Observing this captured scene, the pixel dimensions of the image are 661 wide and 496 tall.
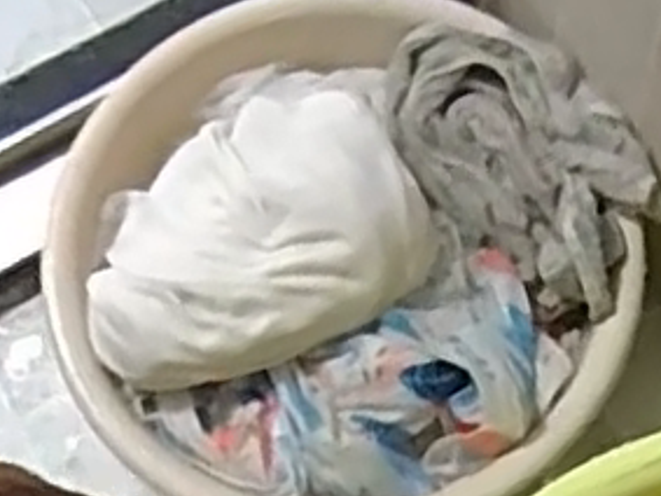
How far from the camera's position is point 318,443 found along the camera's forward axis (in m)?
0.715

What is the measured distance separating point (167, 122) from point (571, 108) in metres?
0.240

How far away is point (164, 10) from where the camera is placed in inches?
36.27

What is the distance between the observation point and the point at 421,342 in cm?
70.1

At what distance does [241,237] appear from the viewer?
704 mm

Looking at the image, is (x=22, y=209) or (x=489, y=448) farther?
(x=22, y=209)

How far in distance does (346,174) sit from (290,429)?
0.138m

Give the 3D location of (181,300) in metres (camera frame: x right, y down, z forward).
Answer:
(-0.074, 0.027, 0.696)

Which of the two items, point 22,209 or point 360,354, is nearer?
point 360,354

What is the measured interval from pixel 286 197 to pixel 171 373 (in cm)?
11.0

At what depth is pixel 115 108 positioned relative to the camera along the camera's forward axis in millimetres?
797

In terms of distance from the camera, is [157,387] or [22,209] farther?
[22,209]

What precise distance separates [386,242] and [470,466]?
0.127m

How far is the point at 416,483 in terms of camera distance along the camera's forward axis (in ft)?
2.332

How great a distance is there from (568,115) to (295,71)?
0.175 metres

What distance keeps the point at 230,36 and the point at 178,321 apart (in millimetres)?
196

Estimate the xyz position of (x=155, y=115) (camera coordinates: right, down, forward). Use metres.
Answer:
(-0.101, -0.077, 0.816)

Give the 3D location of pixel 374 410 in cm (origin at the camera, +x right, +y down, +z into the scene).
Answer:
(2.3, 8.5, 70.9)

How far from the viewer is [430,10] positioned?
0.803m

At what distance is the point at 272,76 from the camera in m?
0.825

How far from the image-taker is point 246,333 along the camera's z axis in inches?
27.53
